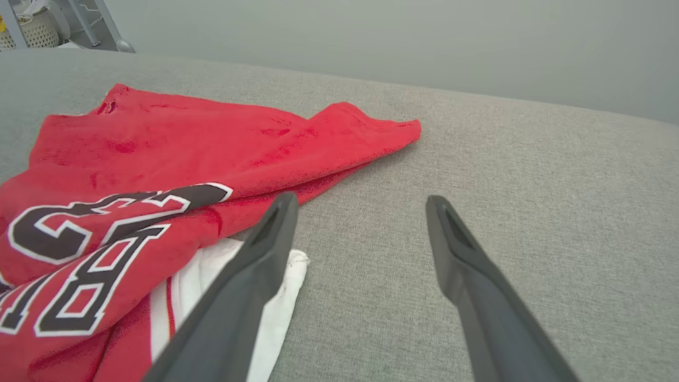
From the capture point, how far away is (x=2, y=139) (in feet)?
0.97

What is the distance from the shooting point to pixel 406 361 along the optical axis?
0.577ft

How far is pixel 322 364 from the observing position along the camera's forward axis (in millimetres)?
176

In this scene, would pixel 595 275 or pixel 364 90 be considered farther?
pixel 364 90

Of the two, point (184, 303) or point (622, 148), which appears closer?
point (184, 303)

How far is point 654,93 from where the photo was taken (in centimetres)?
43.6

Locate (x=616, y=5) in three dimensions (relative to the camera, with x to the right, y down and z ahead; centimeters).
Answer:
(35.2, -23.5, 37.5)

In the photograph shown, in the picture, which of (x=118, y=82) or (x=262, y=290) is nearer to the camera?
(x=262, y=290)

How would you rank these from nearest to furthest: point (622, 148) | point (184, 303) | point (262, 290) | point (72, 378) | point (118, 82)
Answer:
1. point (262, 290)
2. point (72, 378)
3. point (184, 303)
4. point (622, 148)
5. point (118, 82)

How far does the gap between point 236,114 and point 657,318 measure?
34.0cm

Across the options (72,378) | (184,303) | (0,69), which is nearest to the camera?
(72,378)

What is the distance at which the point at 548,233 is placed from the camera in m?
0.22

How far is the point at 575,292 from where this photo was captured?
0.20 m

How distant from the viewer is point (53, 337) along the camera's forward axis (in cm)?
14.8

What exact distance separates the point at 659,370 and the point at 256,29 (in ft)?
2.12

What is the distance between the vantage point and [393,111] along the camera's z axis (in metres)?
0.32

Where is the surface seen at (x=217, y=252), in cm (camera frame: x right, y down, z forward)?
(-7.9, 3.9, 21.3)

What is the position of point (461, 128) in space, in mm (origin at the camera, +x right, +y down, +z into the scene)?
(117, -59, 303)

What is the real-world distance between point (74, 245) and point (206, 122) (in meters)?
0.15

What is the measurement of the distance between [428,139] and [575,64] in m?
0.33

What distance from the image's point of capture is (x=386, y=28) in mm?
492

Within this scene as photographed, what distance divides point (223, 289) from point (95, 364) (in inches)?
5.73

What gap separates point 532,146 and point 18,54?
66.4 cm
